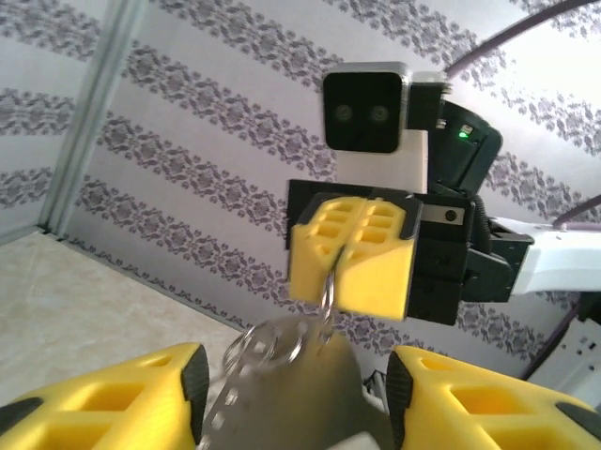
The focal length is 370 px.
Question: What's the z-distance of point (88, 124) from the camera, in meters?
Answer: About 0.666 m

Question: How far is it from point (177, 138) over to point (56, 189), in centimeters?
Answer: About 25.1 cm

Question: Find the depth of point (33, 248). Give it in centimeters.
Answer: About 60.2 cm

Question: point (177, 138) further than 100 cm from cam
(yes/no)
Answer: No

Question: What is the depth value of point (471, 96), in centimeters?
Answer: About 63.9 cm

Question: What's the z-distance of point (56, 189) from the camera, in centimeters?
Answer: About 69.4 cm

